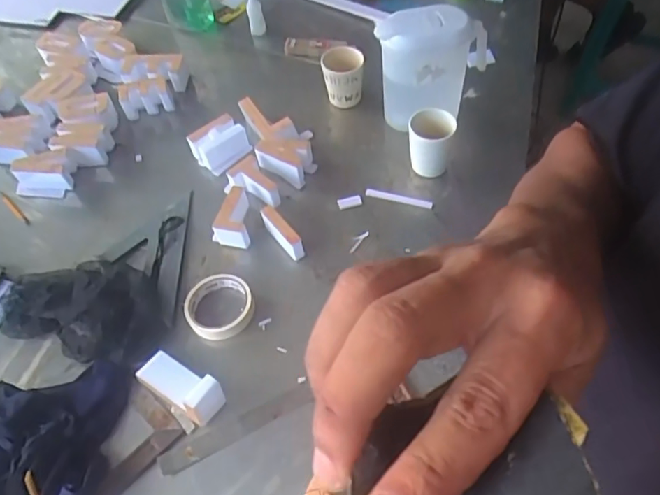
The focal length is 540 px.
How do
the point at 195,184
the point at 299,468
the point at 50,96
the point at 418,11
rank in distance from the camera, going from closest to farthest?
the point at 299,468, the point at 418,11, the point at 195,184, the point at 50,96

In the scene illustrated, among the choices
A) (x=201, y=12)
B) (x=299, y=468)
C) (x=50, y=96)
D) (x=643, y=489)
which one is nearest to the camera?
(x=643, y=489)

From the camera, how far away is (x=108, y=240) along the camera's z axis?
2.901 feet

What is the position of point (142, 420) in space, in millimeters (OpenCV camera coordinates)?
(-232, 216, 690)

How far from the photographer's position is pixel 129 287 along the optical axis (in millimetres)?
769

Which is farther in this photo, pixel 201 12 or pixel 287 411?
pixel 201 12

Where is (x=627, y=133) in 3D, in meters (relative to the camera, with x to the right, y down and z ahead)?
(0.185, -0.071, 0.321)

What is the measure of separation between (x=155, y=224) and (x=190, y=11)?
596 mm

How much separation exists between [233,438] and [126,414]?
5.63 inches

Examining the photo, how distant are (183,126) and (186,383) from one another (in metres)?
0.588

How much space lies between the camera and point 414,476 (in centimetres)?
13.9

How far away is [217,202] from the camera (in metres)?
0.955

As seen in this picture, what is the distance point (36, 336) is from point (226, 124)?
443 millimetres

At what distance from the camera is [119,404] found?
0.703 m

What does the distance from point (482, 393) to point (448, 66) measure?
776 mm

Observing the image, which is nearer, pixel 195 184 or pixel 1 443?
pixel 1 443

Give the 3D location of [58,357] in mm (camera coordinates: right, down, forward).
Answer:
(-365, 149, 756)

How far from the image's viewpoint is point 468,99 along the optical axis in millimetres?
984

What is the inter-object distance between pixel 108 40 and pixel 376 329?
1.198 metres

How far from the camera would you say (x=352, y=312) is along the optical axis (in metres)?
0.164

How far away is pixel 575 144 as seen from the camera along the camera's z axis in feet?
1.187

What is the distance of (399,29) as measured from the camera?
790mm
